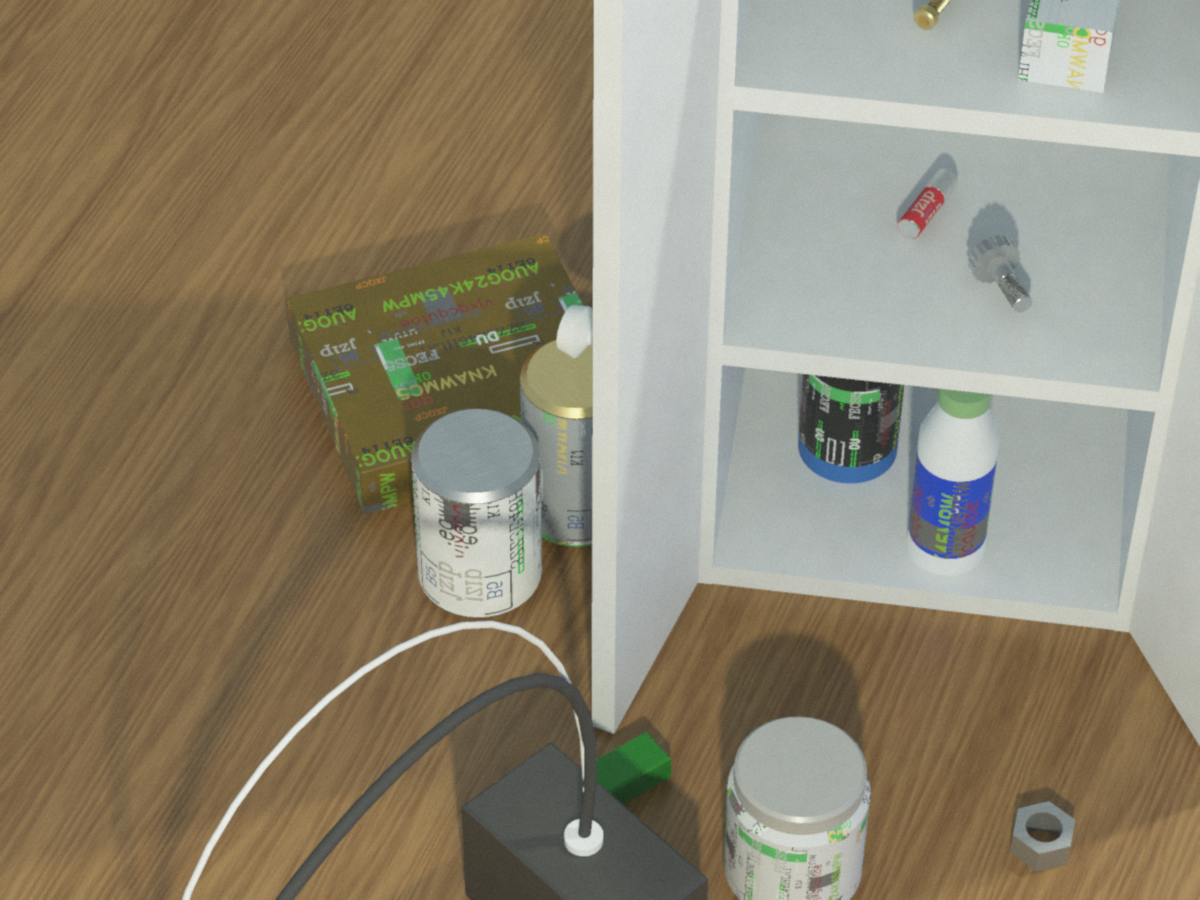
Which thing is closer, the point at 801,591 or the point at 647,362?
the point at 647,362

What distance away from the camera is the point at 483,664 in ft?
6.204

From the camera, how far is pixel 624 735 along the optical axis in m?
1.856

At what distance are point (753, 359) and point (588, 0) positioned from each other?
0.589m

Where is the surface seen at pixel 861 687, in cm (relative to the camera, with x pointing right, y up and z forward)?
(15.2, -13.8, 188.0)

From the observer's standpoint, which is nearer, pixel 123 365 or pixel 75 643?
pixel 75 643

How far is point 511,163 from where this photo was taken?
2186 mm

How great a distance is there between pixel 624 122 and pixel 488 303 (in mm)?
534

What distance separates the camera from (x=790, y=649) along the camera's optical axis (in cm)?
190.0

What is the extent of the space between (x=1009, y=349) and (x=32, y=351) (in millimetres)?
653

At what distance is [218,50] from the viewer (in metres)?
2.265

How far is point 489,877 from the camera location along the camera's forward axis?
1739mm

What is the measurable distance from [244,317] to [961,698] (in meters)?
0.539

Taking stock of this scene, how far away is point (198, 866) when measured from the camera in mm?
1462

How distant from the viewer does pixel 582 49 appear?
2267 mm

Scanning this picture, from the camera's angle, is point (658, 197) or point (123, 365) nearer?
point (658, 197)

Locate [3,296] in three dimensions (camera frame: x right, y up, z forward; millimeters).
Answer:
(-388, 100, 2098)
